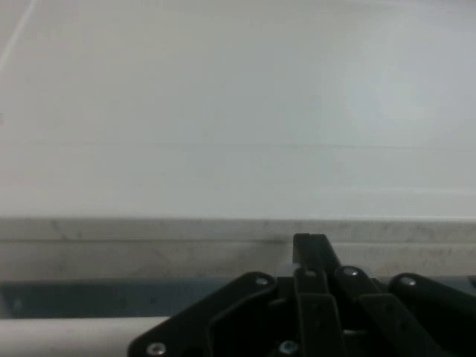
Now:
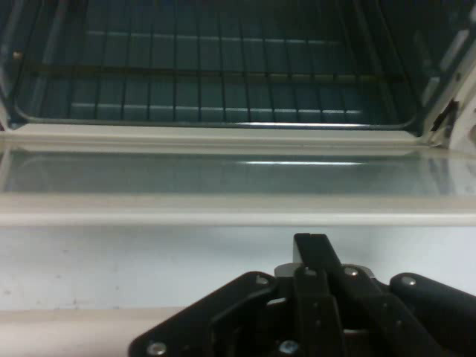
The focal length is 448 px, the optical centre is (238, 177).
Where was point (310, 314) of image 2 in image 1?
on the gripper
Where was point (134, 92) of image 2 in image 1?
hidden
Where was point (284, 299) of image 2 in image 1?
moved
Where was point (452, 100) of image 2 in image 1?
out of view
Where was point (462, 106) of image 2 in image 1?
out of view
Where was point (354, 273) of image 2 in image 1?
on the gripper
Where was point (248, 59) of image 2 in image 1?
hidden
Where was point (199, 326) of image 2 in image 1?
on the gripper
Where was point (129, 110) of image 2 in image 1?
out of view
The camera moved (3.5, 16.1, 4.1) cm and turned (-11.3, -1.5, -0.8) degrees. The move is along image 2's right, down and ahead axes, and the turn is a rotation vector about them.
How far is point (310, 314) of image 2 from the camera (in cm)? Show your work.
Match in image 1: it moves with the camera, so can't triangulate
Depth ~ 11.0 cm
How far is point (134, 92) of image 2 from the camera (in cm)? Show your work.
Match in image 1: hidden, so can't triangulate
Depth ~ 46.8 cm
